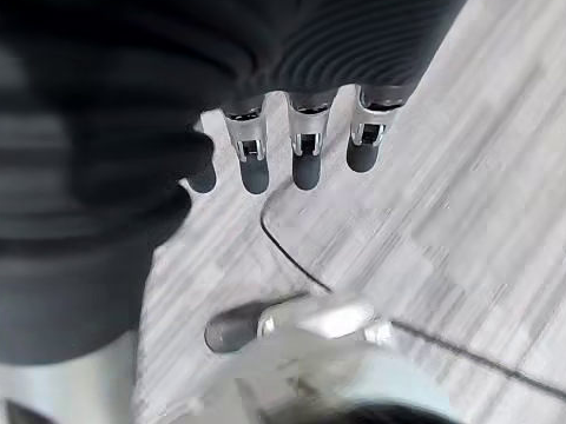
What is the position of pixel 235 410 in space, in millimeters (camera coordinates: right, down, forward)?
(-23, 97, 183)

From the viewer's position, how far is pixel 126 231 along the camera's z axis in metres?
0.065

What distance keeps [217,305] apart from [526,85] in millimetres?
686

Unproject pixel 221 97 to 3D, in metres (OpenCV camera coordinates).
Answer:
(-0.012, -0.023, 0.073)

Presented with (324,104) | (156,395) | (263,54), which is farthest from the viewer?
(156,395)

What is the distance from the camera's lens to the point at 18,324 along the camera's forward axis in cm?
6.5

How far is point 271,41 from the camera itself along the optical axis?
7.0cm

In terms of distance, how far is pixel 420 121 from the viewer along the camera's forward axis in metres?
0.656

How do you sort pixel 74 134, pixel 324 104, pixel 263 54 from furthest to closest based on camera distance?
pixel 324 104 > pixel 263 54 > pixel 74 134

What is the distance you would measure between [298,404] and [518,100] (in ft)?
2.403

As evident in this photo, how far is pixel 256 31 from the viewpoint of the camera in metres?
0.064

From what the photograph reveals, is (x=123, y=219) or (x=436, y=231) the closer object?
(x=123, y=219)

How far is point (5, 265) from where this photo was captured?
0.062 meters

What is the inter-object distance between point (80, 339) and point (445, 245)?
2.141 ft

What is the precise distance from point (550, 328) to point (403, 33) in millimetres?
759

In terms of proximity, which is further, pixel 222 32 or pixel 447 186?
pixel 447 186

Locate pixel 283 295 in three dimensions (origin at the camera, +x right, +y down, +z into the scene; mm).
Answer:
(1, 131, 587)

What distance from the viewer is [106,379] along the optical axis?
0.077 m

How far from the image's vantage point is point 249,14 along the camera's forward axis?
0.196ft

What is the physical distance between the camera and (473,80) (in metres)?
0.682

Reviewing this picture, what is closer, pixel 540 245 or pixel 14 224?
pixel 14 224

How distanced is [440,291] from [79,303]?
2.134 feet

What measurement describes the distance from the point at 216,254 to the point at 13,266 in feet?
1.726
